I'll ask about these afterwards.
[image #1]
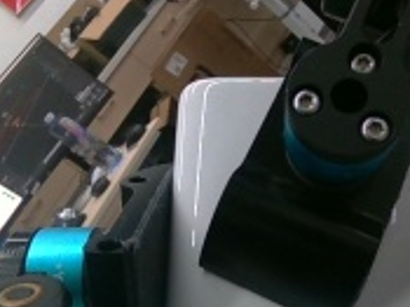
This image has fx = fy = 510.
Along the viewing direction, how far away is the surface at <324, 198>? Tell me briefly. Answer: Estimated at 83 mm.
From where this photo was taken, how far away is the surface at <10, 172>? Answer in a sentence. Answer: The camera is 1779 mm from the surface at <10, 172>.
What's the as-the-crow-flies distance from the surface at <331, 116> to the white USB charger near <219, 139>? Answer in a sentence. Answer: I'd say 19 mm.
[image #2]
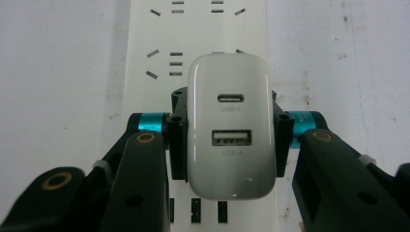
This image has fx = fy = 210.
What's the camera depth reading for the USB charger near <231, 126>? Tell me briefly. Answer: Depth: 82 mm.
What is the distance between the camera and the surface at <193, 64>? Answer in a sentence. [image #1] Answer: The depth is 2749 mm.
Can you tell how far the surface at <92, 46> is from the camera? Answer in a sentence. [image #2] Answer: It's about 161 mm away.
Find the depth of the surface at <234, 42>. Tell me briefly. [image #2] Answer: Roughly 128 mm.
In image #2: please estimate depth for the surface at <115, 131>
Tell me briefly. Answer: Roughly 149 mm from the viewpoint.
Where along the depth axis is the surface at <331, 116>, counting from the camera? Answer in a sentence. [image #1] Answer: It's roughly 76 mm from the lens.
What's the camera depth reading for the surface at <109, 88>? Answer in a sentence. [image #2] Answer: I'd estimate 155 mm.
